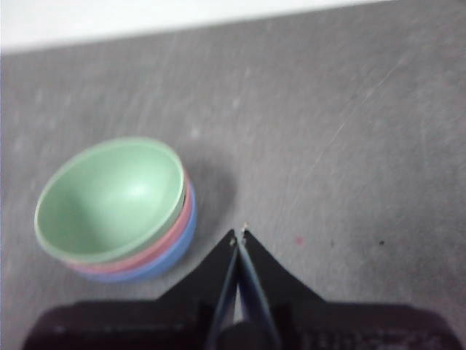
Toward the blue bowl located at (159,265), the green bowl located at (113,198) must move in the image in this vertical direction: down.
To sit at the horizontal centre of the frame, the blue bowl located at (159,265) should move right.
